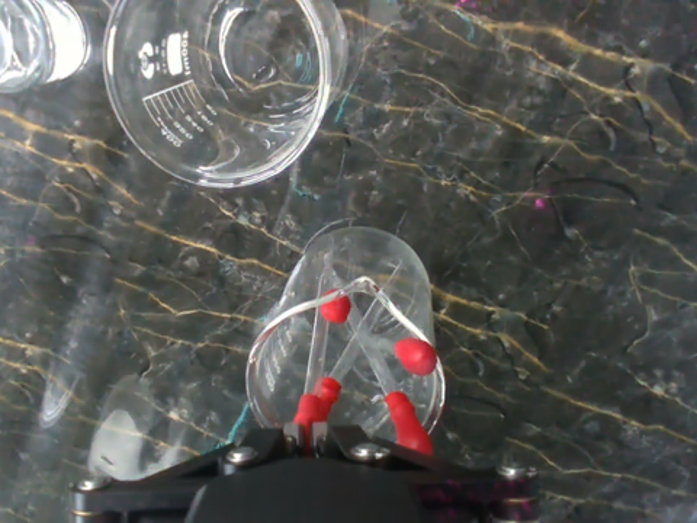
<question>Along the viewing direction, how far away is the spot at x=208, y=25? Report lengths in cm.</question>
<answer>around 33.0 centimetres</answer>
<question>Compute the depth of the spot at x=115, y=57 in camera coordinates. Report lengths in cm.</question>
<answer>around 23.7 centimetres</answer>
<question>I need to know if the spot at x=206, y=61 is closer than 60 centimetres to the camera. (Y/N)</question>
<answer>Y</answer>
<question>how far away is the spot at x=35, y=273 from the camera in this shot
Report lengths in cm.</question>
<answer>around 39.2 centimetres</answer>
